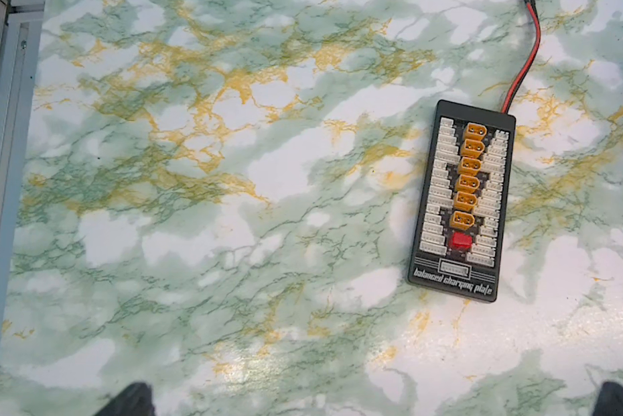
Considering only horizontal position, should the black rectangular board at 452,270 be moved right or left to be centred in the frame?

Left

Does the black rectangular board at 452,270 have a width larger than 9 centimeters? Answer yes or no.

No

